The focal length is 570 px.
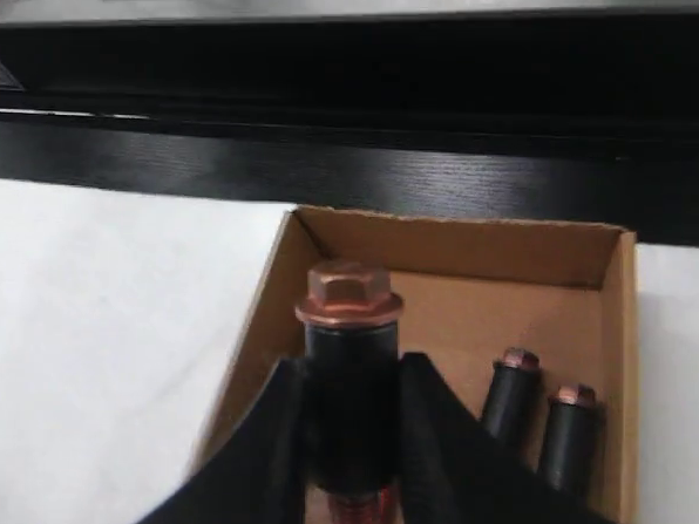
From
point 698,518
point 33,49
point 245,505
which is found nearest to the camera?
point 245,505

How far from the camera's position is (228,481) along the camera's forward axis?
0.268ft

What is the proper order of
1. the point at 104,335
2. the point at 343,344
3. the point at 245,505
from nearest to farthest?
the point at 245,505 < the point at 343,344 < the point at 104,335

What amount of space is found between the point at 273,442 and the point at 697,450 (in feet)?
0.63

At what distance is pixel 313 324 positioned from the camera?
104 mm

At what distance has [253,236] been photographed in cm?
30.0

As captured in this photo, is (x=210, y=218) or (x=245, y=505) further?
(x=210, y=218)

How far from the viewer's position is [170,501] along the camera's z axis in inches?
3.07

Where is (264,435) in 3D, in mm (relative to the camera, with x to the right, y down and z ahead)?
(-14, 28, 94)

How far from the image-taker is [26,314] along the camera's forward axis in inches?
11.70

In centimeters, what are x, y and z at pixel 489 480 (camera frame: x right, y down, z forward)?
(1.9, 3.0, 8.0)

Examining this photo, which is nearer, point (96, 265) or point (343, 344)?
point (343, 344)

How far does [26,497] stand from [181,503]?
0.707 ft

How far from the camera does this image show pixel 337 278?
0.339 feet

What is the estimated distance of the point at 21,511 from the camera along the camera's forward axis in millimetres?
244

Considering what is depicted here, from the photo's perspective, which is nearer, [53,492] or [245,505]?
[245,505]

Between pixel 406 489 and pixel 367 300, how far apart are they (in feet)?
0.12

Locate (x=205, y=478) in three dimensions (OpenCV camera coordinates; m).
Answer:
(-0.020, 0.031, 0.082)

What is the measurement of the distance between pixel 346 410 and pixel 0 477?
221 mm

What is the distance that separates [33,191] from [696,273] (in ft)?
1.16

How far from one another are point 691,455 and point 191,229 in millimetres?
247

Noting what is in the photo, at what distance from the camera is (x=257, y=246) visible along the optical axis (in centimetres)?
29.6

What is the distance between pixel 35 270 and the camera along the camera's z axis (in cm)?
31.2
